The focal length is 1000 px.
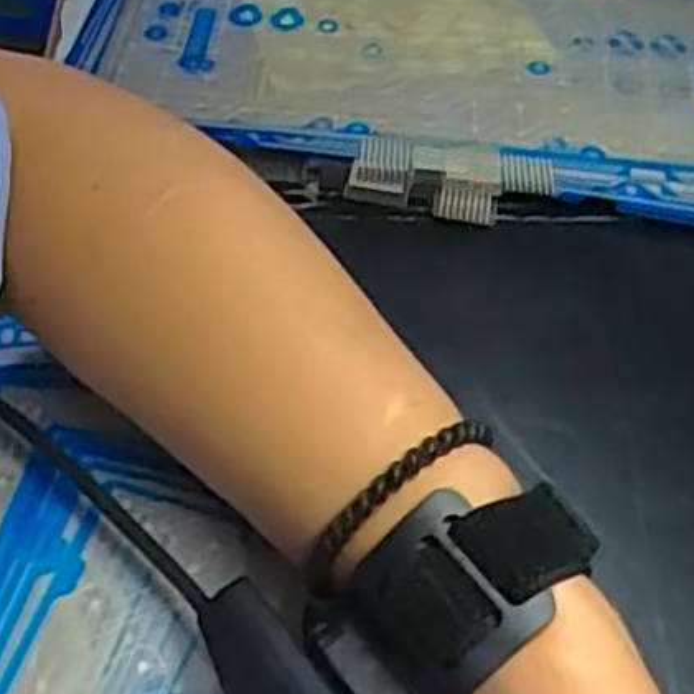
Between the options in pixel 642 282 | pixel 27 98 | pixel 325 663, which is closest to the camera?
pixel 325 663

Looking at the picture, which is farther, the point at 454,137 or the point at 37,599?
the point at 454,137

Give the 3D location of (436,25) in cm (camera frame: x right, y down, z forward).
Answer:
(4.0, -14.6, 45.0)

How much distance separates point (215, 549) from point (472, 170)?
0.185 m

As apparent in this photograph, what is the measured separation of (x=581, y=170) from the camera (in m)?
0.399

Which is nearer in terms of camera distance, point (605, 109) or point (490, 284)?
point (490, 284)

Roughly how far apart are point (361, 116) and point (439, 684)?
25.4 centimetres

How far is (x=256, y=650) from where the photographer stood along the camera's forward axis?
0.239 metres

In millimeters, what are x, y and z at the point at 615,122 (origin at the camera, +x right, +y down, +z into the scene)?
(110, -92, 415)

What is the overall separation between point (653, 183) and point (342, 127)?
124mm

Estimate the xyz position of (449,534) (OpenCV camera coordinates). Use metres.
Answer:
(0.022, 0.040, 0.219)

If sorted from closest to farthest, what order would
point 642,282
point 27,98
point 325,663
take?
point 325,663, point 27,98, point 642,282

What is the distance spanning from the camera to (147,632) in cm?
27.8

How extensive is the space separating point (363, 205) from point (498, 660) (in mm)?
213

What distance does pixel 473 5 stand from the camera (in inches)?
18.13

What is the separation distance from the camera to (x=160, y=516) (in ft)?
0.981

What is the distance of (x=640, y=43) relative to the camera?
451 millimetres

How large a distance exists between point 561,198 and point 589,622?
0.215 metres

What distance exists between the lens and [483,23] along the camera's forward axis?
17.83 inches

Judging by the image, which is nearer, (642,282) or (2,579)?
(2,579)

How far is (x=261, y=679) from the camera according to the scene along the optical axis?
236 millimetres

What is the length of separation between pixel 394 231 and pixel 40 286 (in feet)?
0.522

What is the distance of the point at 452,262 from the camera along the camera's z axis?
0.378 m
